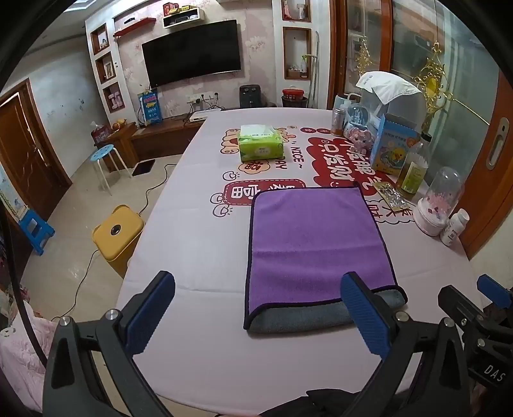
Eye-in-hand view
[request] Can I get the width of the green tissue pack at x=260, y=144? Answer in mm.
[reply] 136 mm
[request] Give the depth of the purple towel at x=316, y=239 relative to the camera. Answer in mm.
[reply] 391 mm
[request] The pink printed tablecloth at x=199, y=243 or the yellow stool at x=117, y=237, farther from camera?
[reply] the yellow stool
